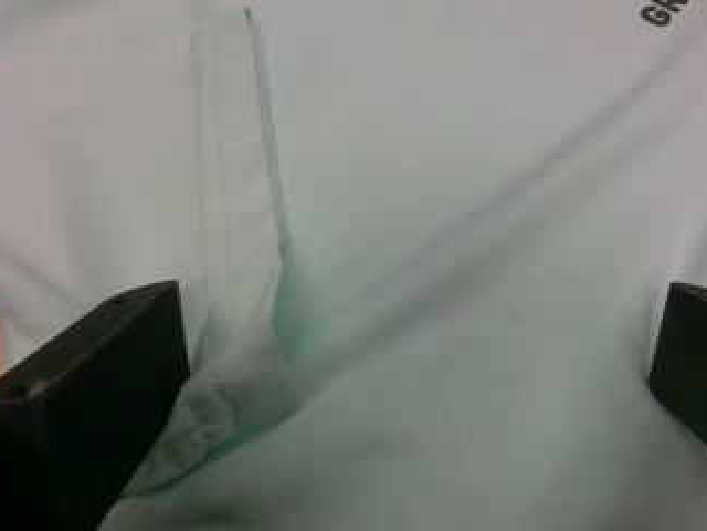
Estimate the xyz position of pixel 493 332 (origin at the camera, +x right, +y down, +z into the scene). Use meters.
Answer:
(0.030, 0.014, 0.100)

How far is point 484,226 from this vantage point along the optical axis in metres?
0.11

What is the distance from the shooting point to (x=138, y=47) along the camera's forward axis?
149mm

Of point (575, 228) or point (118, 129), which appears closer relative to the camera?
point (575, 228)

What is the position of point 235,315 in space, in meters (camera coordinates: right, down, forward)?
(-0.023, 0.010, 0.094)

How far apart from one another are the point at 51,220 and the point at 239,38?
7.6cm

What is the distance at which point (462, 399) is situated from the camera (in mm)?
95

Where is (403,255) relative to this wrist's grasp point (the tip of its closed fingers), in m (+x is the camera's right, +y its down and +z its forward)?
(0.002, 0.002, 0.003)

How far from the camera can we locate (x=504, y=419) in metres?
0.09

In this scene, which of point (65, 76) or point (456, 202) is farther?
point (65, 76)

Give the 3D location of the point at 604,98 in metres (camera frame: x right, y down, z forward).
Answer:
(0.069, -0.046, 0.128)

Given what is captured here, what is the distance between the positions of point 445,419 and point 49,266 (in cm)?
8.7

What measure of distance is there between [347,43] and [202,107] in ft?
0.16

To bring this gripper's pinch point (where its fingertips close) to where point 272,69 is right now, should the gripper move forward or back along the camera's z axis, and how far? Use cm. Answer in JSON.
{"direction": "forward", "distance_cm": 3.4}

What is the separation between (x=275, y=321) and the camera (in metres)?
0.10

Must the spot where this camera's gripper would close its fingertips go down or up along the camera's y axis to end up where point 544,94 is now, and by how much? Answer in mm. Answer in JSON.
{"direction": "up", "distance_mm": 43}

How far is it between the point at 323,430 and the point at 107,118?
0.345 feet

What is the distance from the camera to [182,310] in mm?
95

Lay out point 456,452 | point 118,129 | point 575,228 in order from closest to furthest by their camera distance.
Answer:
point 456,452 < point 575,228 < point 118,129

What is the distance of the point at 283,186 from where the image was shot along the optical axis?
121mm

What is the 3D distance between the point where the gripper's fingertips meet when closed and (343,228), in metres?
0.01

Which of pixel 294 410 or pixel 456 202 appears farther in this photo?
pixel 456 202

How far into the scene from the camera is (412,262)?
109 mm

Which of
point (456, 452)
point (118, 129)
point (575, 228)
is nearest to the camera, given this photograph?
point (456, 452)

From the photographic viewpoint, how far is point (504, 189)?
4.60 inches

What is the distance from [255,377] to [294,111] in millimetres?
78
